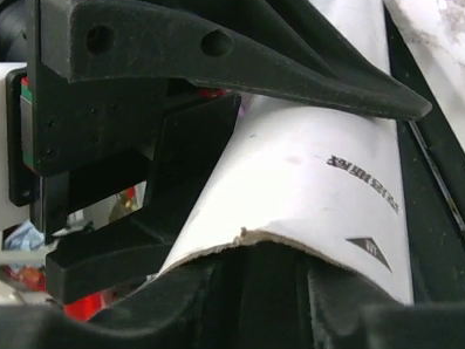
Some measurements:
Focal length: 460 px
From the fingertips, the distance to the white tube located at 307,178 comes to 1.5 inches.
